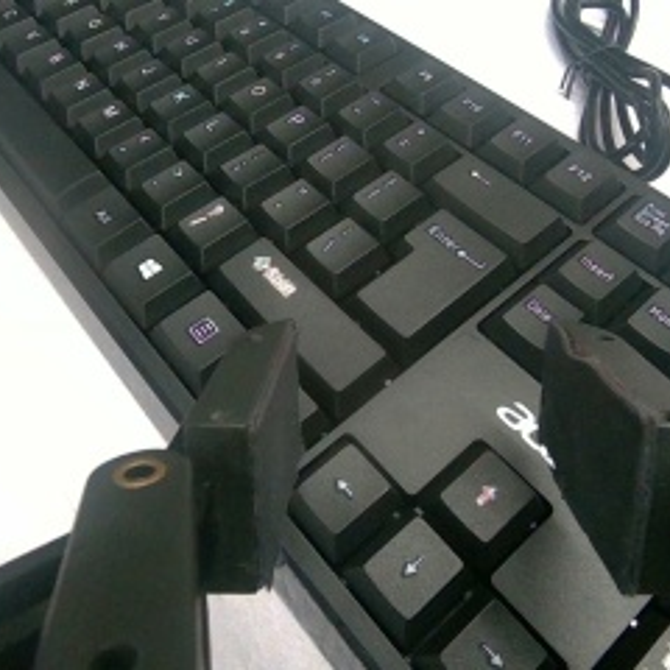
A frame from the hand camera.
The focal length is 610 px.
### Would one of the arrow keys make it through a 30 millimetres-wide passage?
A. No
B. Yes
B

